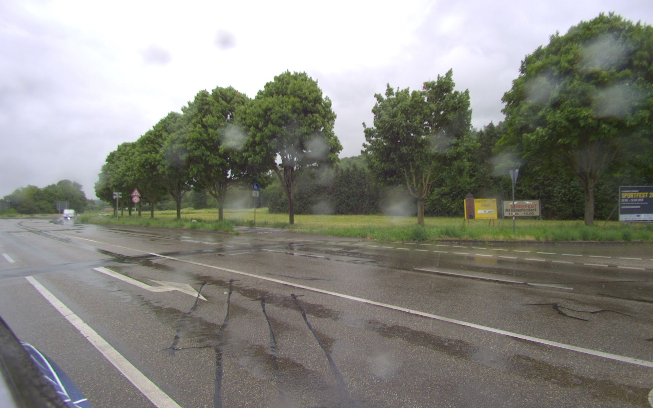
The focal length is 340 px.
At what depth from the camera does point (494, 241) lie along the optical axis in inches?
566

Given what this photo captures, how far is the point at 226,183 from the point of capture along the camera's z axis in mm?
31788

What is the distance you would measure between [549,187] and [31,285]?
43.5 m

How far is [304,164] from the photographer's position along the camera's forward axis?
24501 millimetres

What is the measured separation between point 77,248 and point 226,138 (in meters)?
12.6

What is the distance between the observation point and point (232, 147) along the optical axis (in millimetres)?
23038

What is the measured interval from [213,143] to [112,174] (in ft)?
93.1

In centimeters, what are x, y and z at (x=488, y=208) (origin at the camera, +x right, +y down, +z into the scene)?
(1099, 35, 2235)

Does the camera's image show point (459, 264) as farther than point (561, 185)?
No

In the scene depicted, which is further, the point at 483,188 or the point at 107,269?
the point at 483,188

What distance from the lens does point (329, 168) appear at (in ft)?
81.9

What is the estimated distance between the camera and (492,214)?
22279 mm

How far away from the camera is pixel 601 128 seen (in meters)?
16.1

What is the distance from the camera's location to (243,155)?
22.4m

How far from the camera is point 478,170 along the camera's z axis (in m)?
43.5

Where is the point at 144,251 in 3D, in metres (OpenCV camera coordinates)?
(-6.04, 1.62, 11.55)

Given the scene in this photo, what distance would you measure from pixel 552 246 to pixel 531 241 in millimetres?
806

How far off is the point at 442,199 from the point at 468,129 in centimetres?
2467

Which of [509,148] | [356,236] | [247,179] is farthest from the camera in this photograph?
[247,179]

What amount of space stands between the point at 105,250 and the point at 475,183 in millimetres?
41211

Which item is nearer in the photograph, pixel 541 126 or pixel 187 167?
pixel 541 126

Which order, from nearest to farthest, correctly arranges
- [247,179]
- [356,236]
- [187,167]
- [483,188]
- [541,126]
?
[356,236] → [541,126] → [247,179] → [187,167] → [483,188]

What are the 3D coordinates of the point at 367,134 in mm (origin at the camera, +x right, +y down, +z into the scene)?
(2901, -4237, 21598)
